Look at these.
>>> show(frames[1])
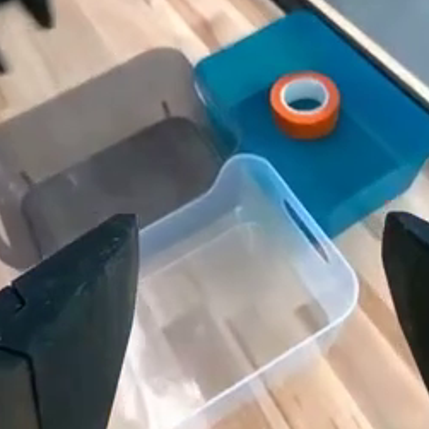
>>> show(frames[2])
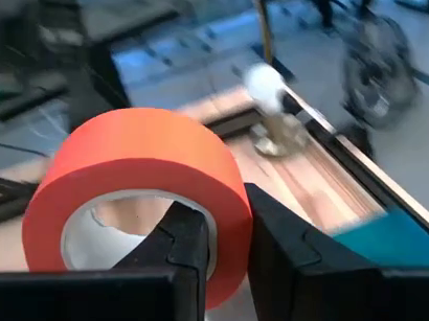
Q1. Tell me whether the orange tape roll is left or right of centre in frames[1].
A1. Right

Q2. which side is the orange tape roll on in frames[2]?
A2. Left

